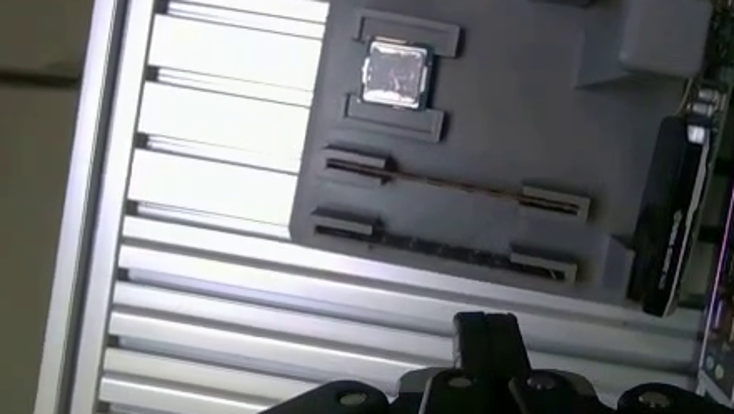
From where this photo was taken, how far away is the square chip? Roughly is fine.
about 14in
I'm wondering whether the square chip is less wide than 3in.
yes
